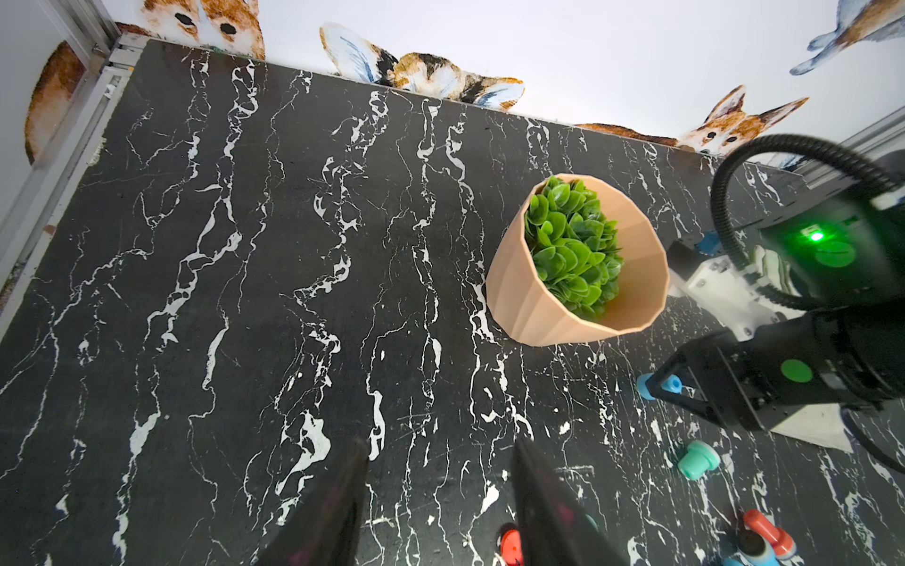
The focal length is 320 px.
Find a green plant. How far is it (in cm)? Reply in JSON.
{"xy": [570, 234], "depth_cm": 24.1}
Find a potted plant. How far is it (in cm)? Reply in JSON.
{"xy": [548, 309], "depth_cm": 23.5}
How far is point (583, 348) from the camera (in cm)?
35.4
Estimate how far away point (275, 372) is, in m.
0.273
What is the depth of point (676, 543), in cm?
30.1
